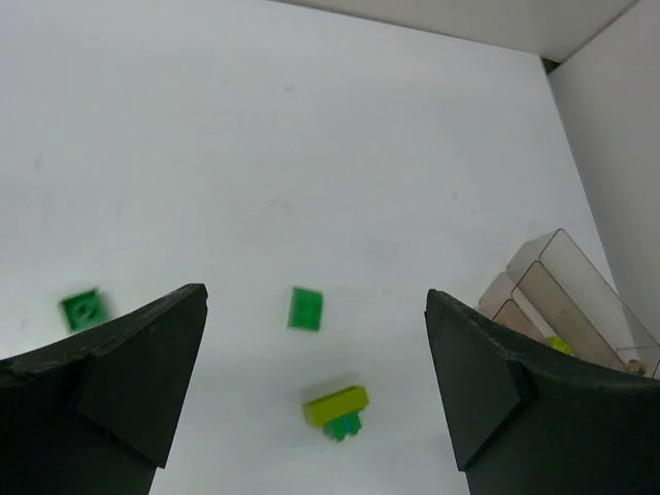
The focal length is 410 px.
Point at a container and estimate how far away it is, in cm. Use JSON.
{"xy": [562, 299], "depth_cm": 53.8}
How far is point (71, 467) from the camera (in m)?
0.075
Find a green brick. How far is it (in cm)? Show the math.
Location: (305, 309)
Edge pixels: (303, 329), (309, 289)
Span in the image = √((309 - 303)² + (329 - 289)²) = 40 px
Actual span ≈ 4.4 cm
Depth = focal length · actual span / span in the image = 410 · 4.4 / 40 = 45.1 cm
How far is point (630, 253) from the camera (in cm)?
69.1
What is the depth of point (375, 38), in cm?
62.5
